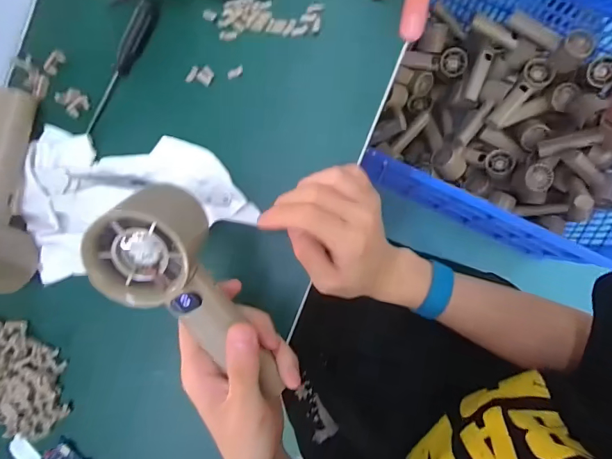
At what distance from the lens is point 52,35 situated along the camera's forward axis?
33.3cm

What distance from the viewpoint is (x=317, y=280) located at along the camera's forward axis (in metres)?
0.300

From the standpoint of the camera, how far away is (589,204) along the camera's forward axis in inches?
27.27

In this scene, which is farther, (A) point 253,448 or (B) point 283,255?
(B) point 283,255

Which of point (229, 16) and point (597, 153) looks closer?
point (229, 16)

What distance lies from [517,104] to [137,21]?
2.429 ft

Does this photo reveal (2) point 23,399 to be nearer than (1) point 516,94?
Yes

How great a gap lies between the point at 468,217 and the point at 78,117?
0.814 metres

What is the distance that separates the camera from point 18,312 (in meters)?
0.332

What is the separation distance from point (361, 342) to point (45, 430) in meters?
0.305

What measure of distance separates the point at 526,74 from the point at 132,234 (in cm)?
85.0

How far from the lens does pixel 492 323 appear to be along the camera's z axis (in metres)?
0.341

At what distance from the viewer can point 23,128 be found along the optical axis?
0.319 meters

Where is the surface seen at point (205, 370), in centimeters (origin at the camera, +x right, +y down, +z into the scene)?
(-6.5, 9.2, 25.5)

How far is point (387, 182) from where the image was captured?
3.146 ft

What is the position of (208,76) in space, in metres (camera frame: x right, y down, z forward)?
(-0.077, -0.120, 0.317)

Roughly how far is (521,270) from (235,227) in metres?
0.778

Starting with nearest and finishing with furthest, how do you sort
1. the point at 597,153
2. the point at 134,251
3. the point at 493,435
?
the point at 134,251 < the point at 493,435 < the point at 597,153

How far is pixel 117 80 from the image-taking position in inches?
12.48

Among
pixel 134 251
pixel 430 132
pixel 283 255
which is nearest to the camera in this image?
pixel 134 251

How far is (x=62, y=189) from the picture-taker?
322 mm

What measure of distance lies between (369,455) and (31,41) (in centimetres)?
48.7

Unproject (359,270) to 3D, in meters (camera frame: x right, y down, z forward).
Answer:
(0.040, 0.032, 0.297)
